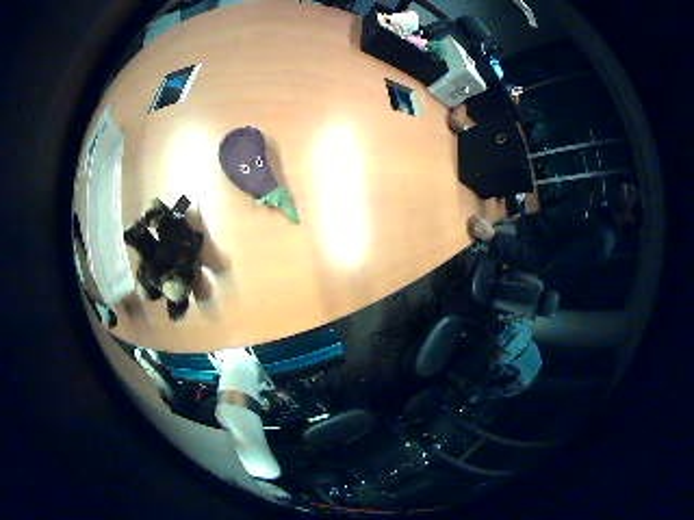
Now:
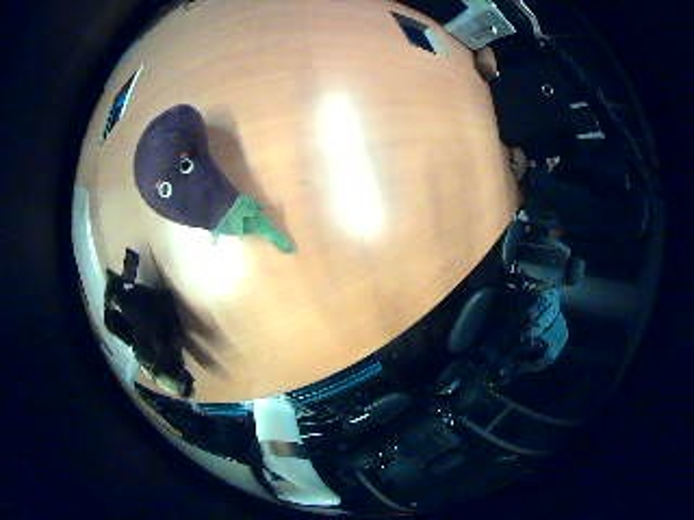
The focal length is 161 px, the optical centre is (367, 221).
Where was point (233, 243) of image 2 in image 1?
[264, 211]
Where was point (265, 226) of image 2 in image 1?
[288, 204]
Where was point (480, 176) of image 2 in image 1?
[436, 205]
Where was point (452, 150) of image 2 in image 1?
[412, 184]
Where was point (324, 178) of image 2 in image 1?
[325, 187]
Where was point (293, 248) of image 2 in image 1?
[300, 221]
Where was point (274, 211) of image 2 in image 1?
[294, 198]
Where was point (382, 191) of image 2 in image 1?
[358, 201]
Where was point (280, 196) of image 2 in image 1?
[299, 191]
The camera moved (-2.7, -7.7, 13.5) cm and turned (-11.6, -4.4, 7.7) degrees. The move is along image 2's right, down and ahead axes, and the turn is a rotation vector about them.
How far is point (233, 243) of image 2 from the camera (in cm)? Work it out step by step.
Same point in image 1: (264, 211)
Lens distortion: too large to triangulate
Estimated depth ≈ 15.2 cm
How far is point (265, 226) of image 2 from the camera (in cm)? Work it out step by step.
Same point in image 1: (288, 204)
Lens distortion: too large to triangulate
Estimated depth ≈ 15.4 cm
